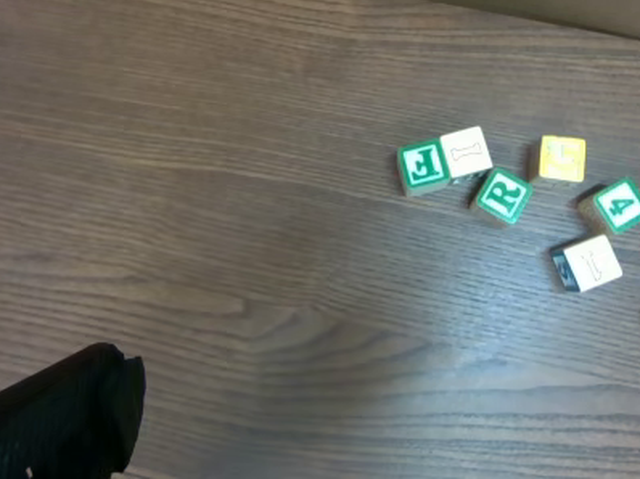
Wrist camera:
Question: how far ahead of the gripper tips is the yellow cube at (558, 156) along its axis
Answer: Around 25.9 cm

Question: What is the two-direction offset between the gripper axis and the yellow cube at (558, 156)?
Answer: 12.0 cm right, 6.4 cm down

